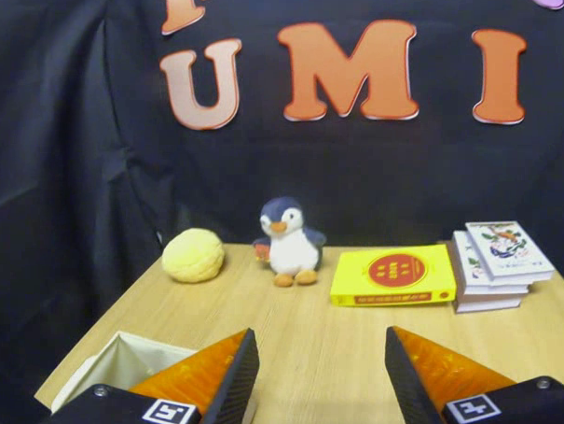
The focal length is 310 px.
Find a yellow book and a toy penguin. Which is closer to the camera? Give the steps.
Yellow book: at (385, 275), depth ≈ 62.6 cm
Toy penguin: at (290, 247), depth ≈ 70.6 cm
Compare the depths: 62.6 < 70.6
Answer: yellow book
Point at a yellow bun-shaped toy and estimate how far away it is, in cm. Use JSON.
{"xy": [194, 251], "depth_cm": 70.2}
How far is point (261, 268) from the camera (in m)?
0.758
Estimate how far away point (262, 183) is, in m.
0.972
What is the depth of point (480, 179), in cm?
79.4
